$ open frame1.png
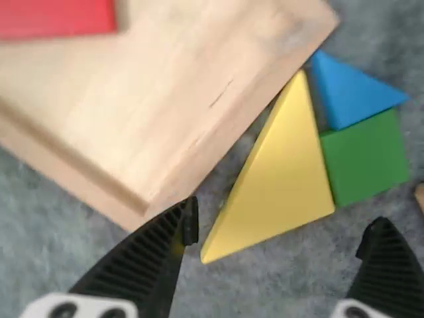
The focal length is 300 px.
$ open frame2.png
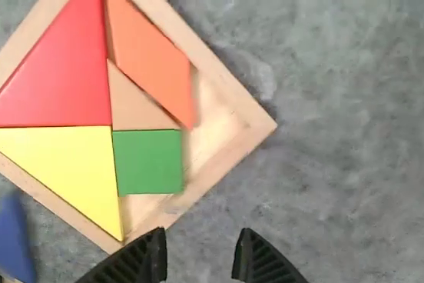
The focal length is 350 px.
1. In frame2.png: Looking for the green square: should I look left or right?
left
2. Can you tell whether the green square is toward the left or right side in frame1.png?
right
